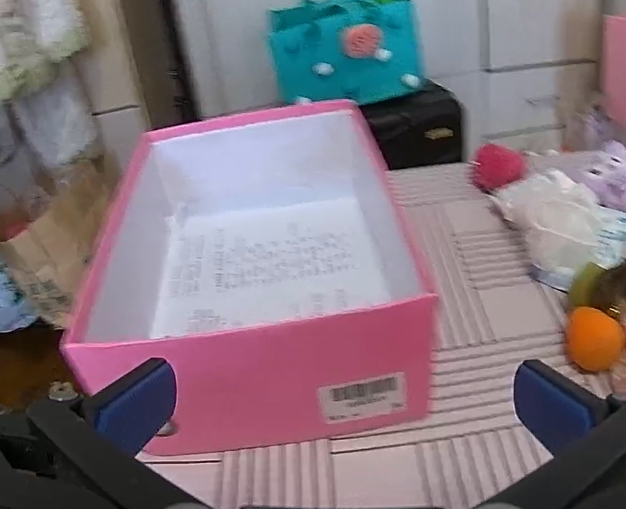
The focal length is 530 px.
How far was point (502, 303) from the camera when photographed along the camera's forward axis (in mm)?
403

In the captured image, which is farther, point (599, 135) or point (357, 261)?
point (599, 135)

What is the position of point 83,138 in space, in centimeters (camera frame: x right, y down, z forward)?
(-57.9, -28.8, 122.3)

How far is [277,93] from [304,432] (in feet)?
3.283

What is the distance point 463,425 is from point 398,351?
0.086 metres

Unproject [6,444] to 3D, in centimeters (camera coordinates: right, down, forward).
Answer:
(-5.7, 3.5, 8.2)

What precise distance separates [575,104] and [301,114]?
3.715 feet

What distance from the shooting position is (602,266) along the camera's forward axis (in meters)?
0.395

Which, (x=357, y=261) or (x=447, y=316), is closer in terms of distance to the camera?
(x=447, y=316)

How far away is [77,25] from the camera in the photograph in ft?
3.310

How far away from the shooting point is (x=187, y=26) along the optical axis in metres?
1.067

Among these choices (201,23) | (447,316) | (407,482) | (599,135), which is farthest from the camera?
(599,135)

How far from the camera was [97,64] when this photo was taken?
3.890 ft

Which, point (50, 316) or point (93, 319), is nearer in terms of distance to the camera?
point (93, 319)

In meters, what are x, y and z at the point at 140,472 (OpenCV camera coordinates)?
(-0.027, 0.033, 0.073)

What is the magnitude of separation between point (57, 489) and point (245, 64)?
117.7 cm

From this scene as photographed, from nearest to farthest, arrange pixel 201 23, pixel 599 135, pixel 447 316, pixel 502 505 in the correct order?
pixel 502 505, pixel 447 316, pixel 201 23, pixel 599 135

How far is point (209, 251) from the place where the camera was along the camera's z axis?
503 millimetres

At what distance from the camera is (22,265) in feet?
3.446

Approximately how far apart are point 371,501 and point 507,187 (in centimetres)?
35.1

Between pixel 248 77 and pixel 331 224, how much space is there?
2.506 feet

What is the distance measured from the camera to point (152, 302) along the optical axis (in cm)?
43.4

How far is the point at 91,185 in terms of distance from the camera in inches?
47.20
